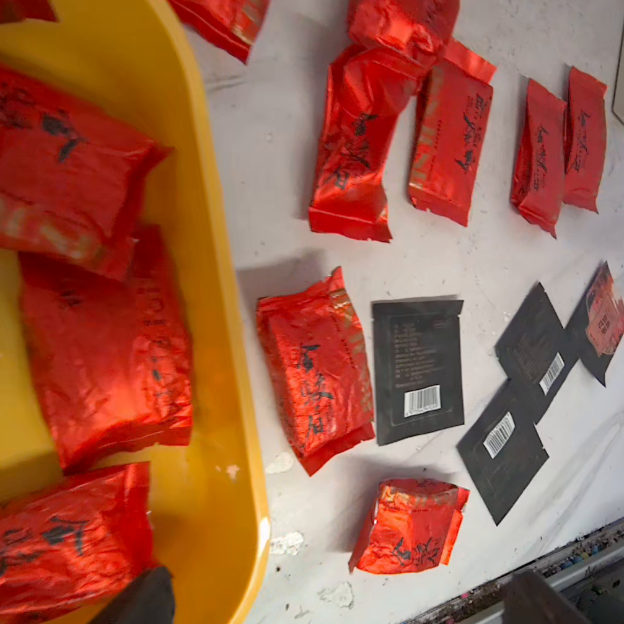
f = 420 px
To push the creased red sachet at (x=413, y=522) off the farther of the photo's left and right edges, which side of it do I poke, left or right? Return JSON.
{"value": "right"}
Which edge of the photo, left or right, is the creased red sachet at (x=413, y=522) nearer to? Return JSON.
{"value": "right"}
